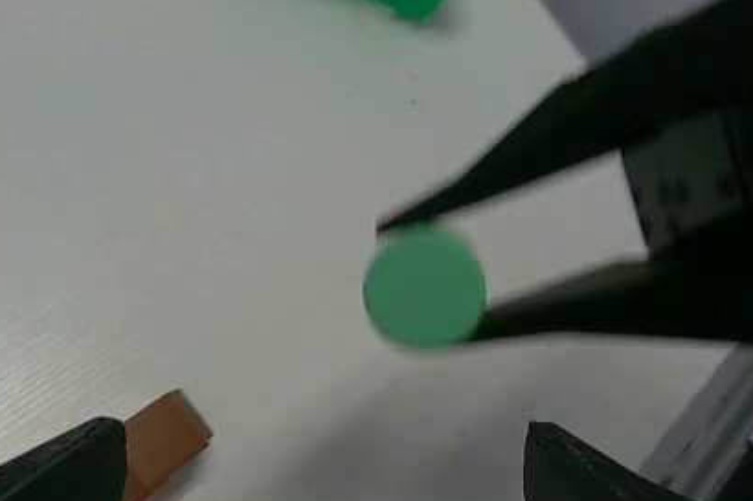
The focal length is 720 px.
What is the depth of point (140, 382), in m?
0.366
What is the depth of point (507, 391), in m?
0.466
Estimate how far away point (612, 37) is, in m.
0.643
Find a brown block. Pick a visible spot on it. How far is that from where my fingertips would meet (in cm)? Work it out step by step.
Where the fingertips would meet: at (320, 436), depth ≈ 14.9 cm
Brown block: at (169, 432), depth ≈ 31.0 cm
Forward = object depth − fingertip depth = 31.0 − 14.9 = 16.1 cm
Right of the fingertips ≈ -7.0 cm
Down from the fingertips ≈ 1.6 cm
Distance = √(forward² + right² + down²) = √(16.1² + (-7.0)² + 1.6²) = 17.6 cm
